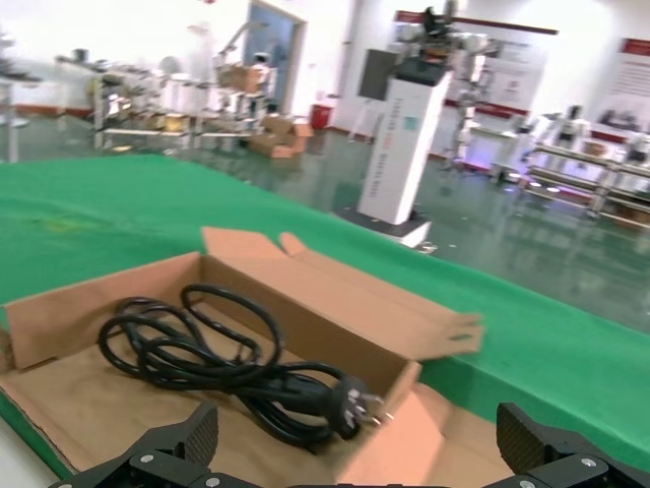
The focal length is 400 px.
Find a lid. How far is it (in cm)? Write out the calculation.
Pixel: (400, 320)
Opposite edges: (203, 232), (475, 351)
Size in the image = √((475 − 203)² + (351 − 232)²) = 297 px
Real size ≈ 30.7 cm
Distance from the camera = focal length × real size / size in the image = 400 × 30.7 / 297 = 41.3 cm
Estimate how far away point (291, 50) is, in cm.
560.5
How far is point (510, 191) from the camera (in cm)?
535.1
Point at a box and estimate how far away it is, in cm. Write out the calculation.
Pixel: (107, 417)
Opposite edges: (11, 344), (419, 368)
Size in the image = √((419 − 11)² + (368 − 344)²) = 409 px
Real size ≈ 29.3 cm
Distance from the camera = focal length × real size / size in the image = 400 × 29.3 / 409 = 28.7 cm
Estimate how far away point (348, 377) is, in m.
0.251
